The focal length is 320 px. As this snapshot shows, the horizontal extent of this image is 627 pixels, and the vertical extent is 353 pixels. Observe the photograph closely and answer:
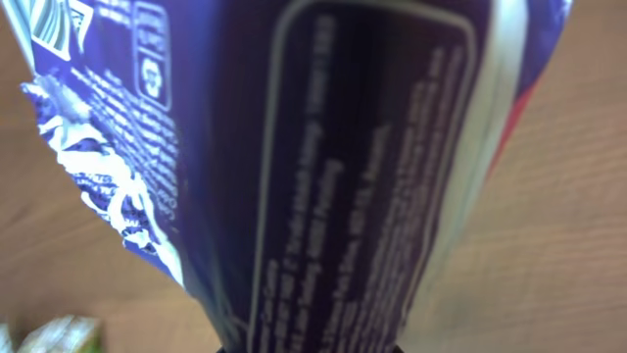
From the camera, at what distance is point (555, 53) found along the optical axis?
0.309 meters

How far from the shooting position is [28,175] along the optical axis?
35.1cm

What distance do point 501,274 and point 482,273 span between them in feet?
0.056

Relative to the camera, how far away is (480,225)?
0.304 meters

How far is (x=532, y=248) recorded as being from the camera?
0.977ft

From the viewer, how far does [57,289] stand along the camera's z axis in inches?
13.30

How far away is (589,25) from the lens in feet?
1.012

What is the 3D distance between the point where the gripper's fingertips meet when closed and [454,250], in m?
0.254

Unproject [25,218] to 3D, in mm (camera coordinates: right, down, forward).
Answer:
(-314, 48, 347)

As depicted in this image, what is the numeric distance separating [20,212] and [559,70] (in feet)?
1.920

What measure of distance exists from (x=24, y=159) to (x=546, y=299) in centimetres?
56.0

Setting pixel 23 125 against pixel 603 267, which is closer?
pixel 603 267

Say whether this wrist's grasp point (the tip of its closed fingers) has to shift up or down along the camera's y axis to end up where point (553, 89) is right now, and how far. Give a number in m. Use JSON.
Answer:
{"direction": "up", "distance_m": 0.118}

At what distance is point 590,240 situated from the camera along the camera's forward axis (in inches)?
11.56

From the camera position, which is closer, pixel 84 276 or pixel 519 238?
pixel 519 238

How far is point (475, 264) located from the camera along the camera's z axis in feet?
0.989

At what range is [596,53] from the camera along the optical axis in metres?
0.306

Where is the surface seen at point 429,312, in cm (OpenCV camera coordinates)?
(11.4, 13.1, 30.2)

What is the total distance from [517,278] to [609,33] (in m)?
0.253

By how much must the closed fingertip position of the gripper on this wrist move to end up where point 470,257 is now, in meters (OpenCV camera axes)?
(0.153, 0.044, 0.208)

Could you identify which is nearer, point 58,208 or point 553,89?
point 553,89

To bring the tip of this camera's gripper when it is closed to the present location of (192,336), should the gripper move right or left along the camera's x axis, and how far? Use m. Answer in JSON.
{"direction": "left", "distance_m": 0.120}

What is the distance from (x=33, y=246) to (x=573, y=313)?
1.805ft

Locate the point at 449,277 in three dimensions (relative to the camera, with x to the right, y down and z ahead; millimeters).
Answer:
(133, 98, 303)

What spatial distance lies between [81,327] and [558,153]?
20.25 inches
